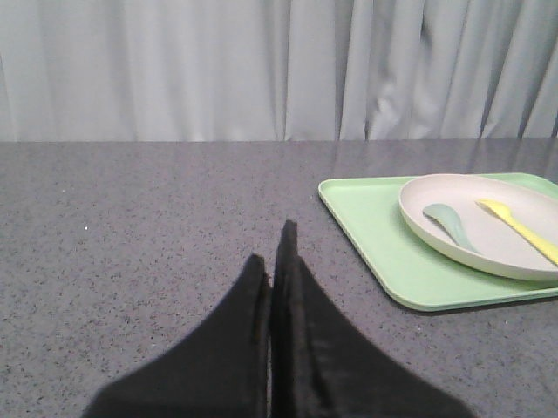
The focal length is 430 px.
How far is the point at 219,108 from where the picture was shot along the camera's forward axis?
2.444 ft

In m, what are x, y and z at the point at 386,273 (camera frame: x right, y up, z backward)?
(0.109, -0.085, -0.436)

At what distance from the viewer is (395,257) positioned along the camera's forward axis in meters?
0.47

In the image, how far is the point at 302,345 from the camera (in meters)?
0.08

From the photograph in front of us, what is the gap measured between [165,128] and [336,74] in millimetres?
317

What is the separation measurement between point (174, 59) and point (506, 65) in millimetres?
628

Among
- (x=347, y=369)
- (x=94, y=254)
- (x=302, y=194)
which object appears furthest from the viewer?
(x=302, y=194)

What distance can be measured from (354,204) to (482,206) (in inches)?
6.91

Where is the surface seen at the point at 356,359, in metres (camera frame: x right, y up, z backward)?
(0.013, -0.028, -0.071)

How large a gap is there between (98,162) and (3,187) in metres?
0.13

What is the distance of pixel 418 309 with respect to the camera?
388 millimetres

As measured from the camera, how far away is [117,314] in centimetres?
36.3

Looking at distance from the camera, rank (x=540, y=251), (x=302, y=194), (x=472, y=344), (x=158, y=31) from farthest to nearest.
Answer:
(x=158, y=31) > (x=302, y=194) > (x=540, y=251) > (x=472, y=344)

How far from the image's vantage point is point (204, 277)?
0.42 m

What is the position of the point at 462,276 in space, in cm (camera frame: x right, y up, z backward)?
(18.8, -8.9, -44.2)

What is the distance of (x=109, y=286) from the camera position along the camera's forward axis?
1.299 ft

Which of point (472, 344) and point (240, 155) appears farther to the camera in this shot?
point (240, 155)

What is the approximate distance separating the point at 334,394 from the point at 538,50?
95.9 centimetres

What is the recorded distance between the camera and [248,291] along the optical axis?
9.8cm

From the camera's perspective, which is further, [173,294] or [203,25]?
[203,25]

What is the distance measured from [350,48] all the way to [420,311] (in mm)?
501

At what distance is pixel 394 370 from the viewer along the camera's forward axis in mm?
68

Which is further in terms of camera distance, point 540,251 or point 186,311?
point 540,251
